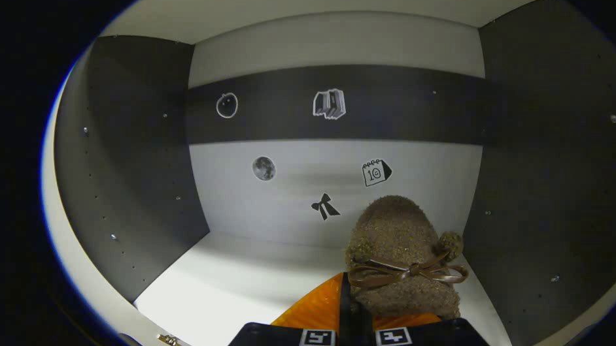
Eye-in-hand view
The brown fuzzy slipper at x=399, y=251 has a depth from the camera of 5 in.
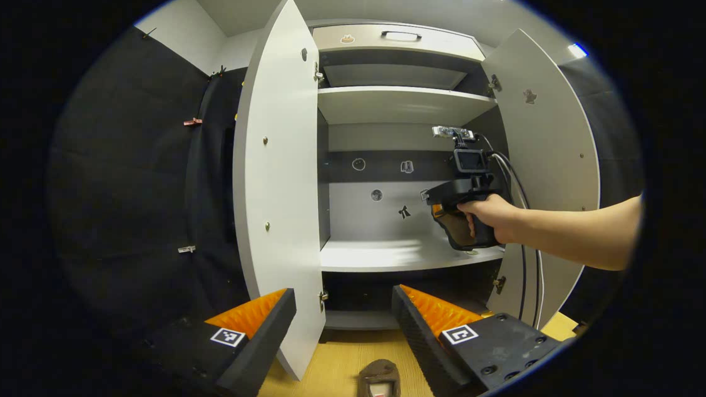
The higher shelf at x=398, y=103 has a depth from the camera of 19 in.
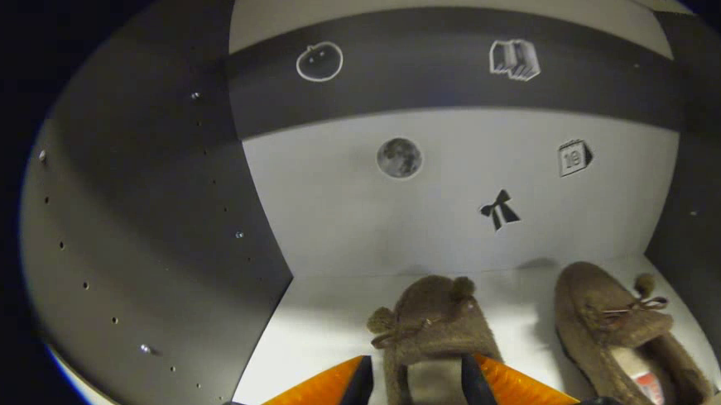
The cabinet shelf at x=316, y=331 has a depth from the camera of 10 in.
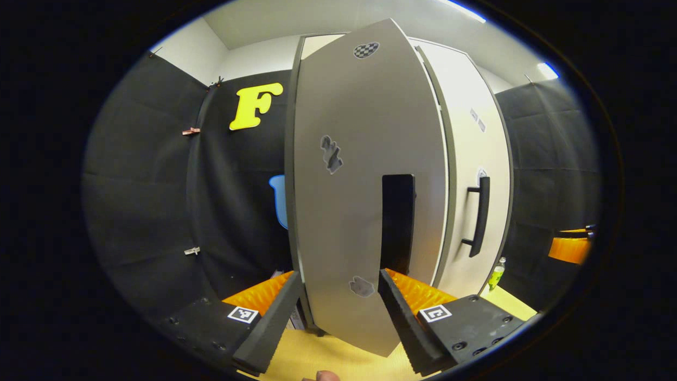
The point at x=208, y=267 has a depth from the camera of 27 in.
